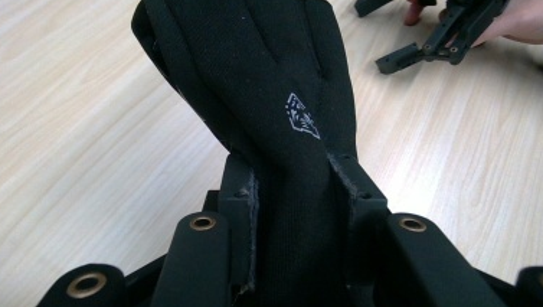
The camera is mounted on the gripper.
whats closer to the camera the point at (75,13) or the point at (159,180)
point at (159,180)

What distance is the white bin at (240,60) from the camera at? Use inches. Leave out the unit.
not in frame

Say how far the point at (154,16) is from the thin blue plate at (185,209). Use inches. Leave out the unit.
not in this picture

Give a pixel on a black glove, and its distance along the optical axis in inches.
(258,90), 3.6in

